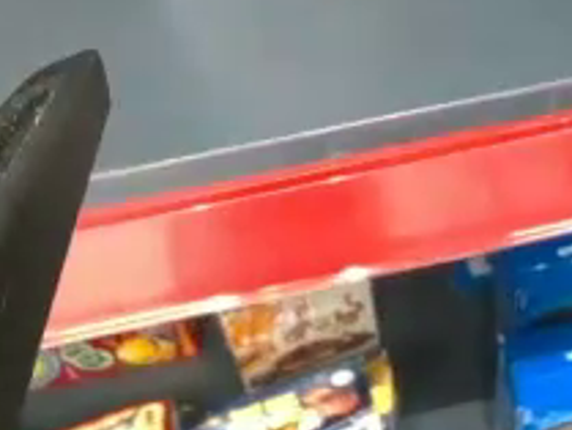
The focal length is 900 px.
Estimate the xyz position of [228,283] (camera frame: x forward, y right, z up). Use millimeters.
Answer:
(264, -16, -19)

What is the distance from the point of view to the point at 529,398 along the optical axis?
0.534 meters

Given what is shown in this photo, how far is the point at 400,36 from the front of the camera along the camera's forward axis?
0.282m

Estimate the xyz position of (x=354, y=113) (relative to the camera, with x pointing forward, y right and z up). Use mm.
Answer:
(263, 21, 30)

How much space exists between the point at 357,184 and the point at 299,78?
0.042m

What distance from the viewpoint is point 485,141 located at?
26.1 centimetres

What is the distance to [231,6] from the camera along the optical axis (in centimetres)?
30.8

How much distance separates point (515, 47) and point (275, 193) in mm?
88

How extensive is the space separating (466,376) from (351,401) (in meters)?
0.190

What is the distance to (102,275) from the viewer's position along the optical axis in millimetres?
261

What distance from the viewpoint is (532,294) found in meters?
0.551

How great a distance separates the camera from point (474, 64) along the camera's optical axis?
0.884ft

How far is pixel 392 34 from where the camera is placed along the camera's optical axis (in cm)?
28.4

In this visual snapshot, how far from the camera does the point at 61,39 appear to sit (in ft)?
1.044

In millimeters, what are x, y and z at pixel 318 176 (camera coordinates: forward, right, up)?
(258, 10, 11)

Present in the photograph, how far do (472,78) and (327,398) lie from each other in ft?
0.835
